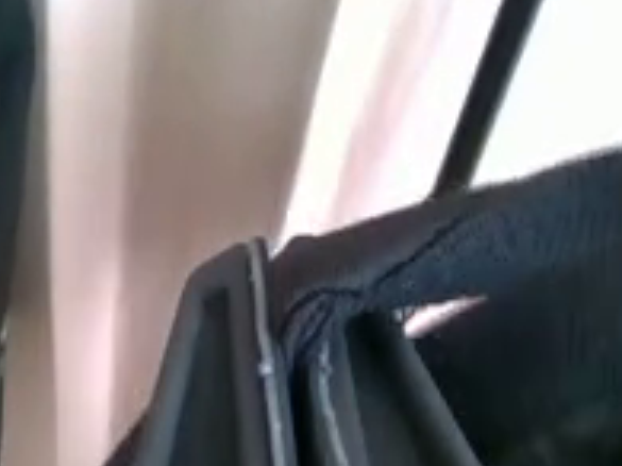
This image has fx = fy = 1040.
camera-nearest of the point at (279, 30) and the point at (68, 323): The point at (279, 30)
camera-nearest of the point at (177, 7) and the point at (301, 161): The point at (177, 7)
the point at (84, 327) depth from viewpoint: 850 millimetres
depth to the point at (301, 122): 783 millimetres
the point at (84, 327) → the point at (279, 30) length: 307 millimetres
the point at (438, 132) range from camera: 817 millimetres
